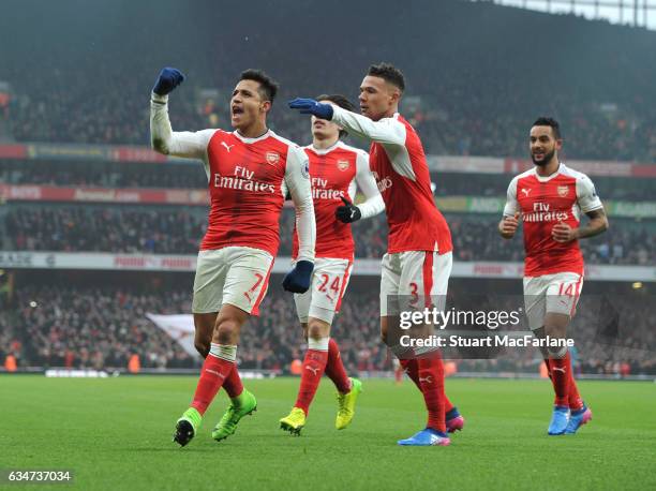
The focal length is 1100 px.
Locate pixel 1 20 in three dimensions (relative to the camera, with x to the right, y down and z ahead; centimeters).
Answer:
(-1475, -1015, 4978)

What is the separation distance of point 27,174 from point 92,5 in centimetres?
825

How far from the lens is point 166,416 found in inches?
455

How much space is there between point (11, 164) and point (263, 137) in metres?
43.9

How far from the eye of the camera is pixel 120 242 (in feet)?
153

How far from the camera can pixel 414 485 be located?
16.1ft

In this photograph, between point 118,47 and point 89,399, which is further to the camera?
point 118,47

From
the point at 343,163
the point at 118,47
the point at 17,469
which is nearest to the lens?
the point at 17,469

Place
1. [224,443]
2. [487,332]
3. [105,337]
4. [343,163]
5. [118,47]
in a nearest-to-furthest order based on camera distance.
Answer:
1. [224,443]
2. [343,163]
3. [487,332]
4. [105,337]
5. [118,47]

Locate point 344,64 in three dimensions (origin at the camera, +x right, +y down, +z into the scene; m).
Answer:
(0.79, -8.62, 52.59)

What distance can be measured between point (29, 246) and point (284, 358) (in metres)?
12.0

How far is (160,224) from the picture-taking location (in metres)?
48.4

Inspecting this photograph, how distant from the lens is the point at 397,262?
26.1 feet

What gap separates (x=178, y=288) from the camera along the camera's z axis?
4941 centimetres

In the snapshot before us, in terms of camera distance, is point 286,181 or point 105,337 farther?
point 105,337

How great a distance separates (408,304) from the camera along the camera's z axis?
7.81 metres

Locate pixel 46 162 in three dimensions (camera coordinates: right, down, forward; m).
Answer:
(-12.56, -3.71, 49.16)

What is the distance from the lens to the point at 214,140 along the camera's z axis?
293 inches

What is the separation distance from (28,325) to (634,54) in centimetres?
3292

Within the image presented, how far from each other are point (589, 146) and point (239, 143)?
46.3 metres

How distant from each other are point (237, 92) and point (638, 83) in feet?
167

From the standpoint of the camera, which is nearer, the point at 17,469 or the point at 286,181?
the point at 17,469

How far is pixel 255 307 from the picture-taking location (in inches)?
291
